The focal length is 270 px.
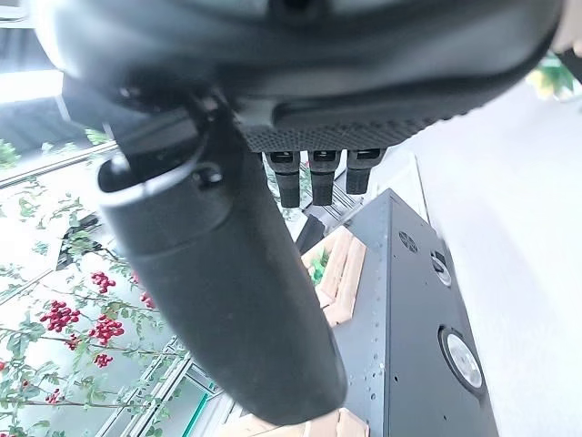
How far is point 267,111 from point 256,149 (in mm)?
24

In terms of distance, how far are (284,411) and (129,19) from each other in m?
0.104

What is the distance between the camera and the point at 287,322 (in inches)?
3.08

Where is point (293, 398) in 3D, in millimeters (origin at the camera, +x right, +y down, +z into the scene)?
(1, 55, 87)

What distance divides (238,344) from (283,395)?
0.025m

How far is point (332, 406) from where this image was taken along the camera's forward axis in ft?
0.320

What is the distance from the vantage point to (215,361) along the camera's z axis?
0.250ft

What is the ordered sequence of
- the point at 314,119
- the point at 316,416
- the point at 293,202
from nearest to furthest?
the point at 314,119, the point at 316,416, the point at 293,202

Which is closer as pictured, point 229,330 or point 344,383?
point 229,330

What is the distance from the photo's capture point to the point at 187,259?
0.206ft

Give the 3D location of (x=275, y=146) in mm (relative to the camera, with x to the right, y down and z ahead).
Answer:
(-4, -23, 78)

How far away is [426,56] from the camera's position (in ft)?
0.137

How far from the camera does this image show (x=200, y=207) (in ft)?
0.195

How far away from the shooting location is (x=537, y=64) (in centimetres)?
4.5

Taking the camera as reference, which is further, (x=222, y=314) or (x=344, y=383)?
(x=344, y=383)

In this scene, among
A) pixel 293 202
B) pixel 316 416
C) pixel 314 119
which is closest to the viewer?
pixel 314 119

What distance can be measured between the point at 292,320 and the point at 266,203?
3.5 cm

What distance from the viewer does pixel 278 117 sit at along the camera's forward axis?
0.061 metres

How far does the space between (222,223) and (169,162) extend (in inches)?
0.67

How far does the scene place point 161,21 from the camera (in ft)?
0.122

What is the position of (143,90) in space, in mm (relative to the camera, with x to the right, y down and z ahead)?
(-27, -25, 50)

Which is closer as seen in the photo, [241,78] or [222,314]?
[241,78]
